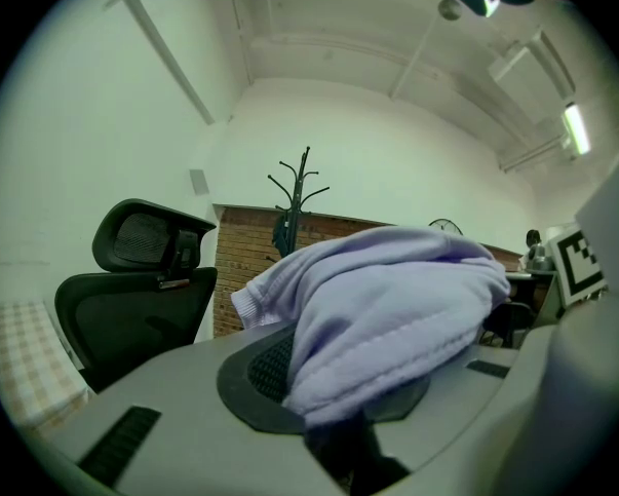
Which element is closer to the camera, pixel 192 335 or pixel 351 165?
pixel 192 335

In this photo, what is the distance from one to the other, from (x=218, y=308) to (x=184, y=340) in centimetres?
95.9

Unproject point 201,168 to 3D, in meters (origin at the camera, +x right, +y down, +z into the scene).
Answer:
(-0.839, -0.609, 0.991)

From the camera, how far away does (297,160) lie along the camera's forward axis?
3.963 feet

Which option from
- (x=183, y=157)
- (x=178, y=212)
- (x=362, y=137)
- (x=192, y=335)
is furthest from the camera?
(x=362, y=137)

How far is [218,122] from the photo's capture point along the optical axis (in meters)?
1.07

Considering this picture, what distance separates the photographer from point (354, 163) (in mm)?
1214

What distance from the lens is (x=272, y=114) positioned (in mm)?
1229

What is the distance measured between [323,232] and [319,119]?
3.627 feet

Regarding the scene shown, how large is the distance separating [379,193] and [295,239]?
848mm

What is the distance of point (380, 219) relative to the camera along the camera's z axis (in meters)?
1.20

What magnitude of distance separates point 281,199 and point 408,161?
1254 millimetres

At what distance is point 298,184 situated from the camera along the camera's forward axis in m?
0.91

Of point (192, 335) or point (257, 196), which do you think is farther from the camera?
point (257, 196)

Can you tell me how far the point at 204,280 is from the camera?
1.563 ft

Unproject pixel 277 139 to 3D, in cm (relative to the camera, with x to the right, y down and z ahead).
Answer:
(-29.3, -98.1, 121.6)

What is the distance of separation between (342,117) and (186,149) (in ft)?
4.64

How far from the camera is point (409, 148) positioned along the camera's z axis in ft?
4.04

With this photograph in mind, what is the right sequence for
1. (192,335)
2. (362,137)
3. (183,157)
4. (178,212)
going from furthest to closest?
(362,137) > (183,157) > (192,335) > (178,212)

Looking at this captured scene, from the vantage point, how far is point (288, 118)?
1228 millimetres

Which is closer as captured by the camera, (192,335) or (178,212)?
(178,212)

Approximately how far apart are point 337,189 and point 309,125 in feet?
2.32

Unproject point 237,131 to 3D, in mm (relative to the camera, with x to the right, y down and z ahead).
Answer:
(-702, -1117, 1217)
